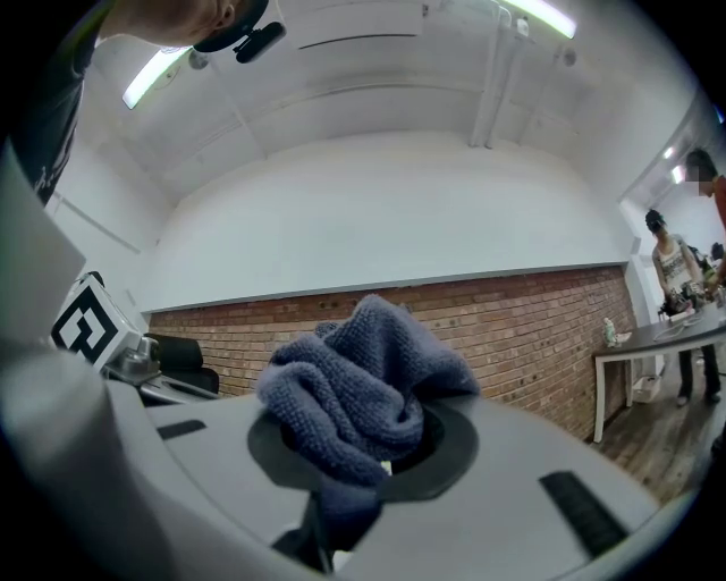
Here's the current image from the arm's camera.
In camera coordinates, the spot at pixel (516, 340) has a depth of 794 millimeters.
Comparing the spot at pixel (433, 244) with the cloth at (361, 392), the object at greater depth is the spot at pixel (433, 244).
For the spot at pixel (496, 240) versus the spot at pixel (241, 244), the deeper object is the spot at pixel (241, 244).
